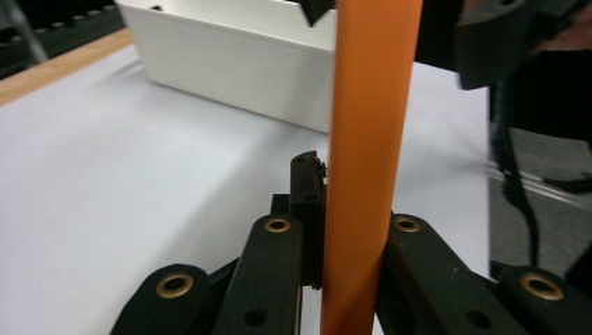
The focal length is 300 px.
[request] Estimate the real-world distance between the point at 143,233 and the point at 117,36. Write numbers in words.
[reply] Forty-three centimetres.
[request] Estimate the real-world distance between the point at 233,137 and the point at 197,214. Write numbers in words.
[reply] Ten centimetres.
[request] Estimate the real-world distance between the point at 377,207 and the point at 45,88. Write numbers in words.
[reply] Forty-five centimetres.
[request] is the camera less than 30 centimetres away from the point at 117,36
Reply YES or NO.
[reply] NO.
